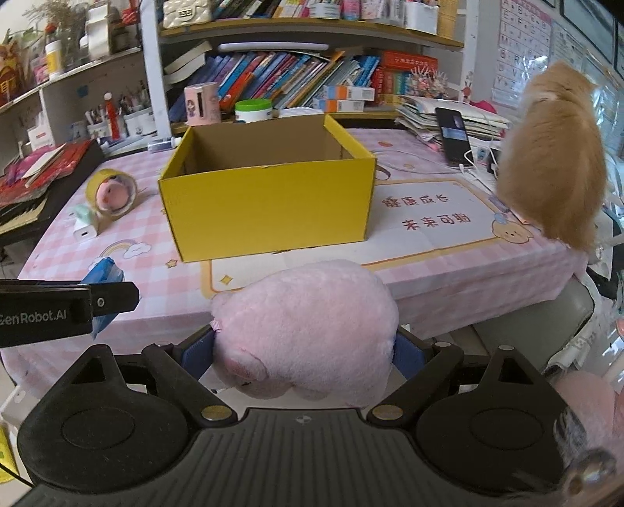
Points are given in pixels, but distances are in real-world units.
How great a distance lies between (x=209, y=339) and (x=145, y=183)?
1.764 ft

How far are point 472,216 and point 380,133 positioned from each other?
429 mm

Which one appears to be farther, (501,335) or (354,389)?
(501,335)

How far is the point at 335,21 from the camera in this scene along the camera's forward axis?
0.581m

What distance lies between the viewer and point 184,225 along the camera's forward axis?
1.030ft

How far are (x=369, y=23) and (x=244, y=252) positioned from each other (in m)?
0.728

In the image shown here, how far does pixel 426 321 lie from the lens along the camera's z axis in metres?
0.396

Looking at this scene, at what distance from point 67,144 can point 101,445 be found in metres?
0.950

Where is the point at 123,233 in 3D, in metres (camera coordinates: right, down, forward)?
(-0.281, -0.042, 0.402)

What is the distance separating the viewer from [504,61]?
0.908 metres

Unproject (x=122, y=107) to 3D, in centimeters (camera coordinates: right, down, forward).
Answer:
(-58.7, -49.8, 73.1)

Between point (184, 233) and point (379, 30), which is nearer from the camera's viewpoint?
point (184, 233)

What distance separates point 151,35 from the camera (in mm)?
489

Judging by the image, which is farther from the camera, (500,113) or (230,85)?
(500,113)

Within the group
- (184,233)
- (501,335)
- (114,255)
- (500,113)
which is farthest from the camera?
(500,113)

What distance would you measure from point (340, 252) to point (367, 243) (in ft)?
0.142

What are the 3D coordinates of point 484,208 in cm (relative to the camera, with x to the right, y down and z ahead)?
(34.1, -9.4, 45.9)

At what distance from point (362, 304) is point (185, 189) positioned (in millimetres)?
240

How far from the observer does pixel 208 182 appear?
0.931 feet

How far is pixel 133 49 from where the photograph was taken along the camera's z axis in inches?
21.45

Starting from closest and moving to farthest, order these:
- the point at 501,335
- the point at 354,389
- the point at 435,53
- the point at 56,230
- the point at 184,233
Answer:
1. the point at 354,389
2. the point at 184,233
3. the point at 56,230
4. the point at 435,53
5. the point at 501,335

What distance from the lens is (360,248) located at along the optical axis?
1.222 feet

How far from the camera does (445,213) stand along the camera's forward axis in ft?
1.446
